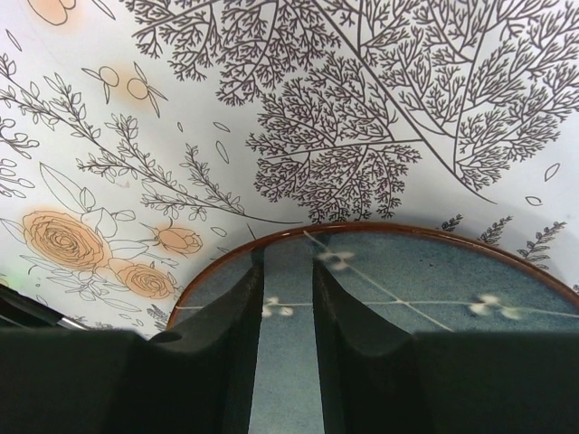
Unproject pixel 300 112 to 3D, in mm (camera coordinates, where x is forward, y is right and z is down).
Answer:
(112, 3, -34)

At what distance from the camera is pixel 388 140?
11.6 centimetres

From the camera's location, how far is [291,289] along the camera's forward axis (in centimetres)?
16.6

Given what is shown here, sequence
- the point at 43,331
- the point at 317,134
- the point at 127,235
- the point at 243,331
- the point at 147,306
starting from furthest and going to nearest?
the point at 147,306 > the point at 127,235 > the point at 317,134 > the point at 243,331 > the point at 43,331

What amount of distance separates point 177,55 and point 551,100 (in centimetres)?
11.0

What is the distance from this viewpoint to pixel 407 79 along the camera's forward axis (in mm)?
102

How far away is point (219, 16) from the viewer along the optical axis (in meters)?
0.096

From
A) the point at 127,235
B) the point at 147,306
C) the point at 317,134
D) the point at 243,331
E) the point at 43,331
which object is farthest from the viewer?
the point at 147,306

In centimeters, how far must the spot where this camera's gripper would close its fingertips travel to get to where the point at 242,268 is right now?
2.3

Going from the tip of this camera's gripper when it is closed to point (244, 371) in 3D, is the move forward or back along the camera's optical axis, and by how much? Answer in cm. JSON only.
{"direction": "back", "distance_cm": 5.6}

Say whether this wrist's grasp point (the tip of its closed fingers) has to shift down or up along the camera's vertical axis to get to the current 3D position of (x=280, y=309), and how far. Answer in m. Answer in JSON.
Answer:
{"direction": "down", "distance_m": 0.024}

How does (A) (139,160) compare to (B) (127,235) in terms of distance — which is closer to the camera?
(A) (139,160)

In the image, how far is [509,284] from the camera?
15.3 centimetres

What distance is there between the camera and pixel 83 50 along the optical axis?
4.14 inches

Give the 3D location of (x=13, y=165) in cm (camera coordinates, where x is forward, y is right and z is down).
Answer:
(13.7, -10.8, -2.1)

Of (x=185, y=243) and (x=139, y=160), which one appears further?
(x=185, y=243)

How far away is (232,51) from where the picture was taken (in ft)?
0.334

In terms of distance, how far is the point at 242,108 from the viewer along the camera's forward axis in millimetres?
113

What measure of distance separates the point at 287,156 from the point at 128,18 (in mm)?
61

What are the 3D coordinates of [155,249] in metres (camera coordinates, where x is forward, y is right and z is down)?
(0.162, -0.061, 0.013)

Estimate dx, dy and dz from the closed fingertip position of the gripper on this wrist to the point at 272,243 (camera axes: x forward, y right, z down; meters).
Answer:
(0.002, -0.006, -0.010)

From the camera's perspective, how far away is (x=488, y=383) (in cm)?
3.1

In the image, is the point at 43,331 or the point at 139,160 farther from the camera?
the point at 139,160

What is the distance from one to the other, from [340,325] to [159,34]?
0.093m

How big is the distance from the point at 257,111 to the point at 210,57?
0.021m

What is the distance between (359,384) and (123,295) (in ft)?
0.558

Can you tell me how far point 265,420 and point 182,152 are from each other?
19.2 centimetres
